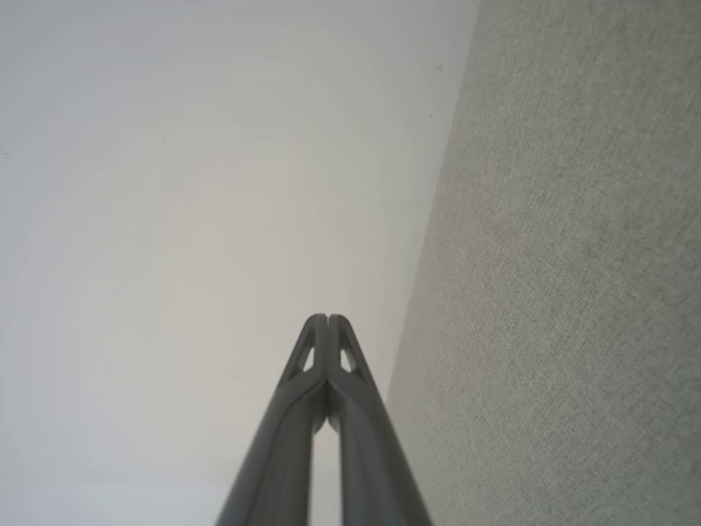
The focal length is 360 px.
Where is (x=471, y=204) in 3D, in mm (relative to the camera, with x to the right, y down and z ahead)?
(91, -44, 280)

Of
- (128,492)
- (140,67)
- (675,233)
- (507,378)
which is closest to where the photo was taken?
(675,233)

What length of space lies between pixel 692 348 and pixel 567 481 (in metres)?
0.092

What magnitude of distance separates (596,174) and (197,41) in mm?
516

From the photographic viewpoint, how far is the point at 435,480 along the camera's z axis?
1.075 ft

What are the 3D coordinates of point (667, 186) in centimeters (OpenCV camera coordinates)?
(11.1, -2.7, 13.2)

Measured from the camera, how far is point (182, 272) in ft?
1.876

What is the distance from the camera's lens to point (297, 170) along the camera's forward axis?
53.5 cm

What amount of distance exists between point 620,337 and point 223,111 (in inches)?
20.14

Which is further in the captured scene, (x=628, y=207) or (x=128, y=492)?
(x=128, y=492)

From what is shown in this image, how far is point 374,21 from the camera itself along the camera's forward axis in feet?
1.629

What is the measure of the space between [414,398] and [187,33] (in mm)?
544

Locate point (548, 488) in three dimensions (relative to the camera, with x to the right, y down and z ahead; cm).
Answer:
(10.0, 11.5, 18.8)

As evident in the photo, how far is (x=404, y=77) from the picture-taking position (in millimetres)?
522

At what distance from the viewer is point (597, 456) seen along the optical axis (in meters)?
0.159

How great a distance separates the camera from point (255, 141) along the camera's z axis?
515mm

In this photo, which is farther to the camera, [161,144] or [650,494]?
[161,144]

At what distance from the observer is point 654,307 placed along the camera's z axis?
0.446ft

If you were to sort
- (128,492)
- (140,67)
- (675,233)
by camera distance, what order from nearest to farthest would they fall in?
(675,233)
(140,67)
(128,492)

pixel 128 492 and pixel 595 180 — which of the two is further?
pixel 128 492

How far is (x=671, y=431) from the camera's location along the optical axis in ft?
0.423

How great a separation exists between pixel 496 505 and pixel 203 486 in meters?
0.773

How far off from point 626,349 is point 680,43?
0.367 feet
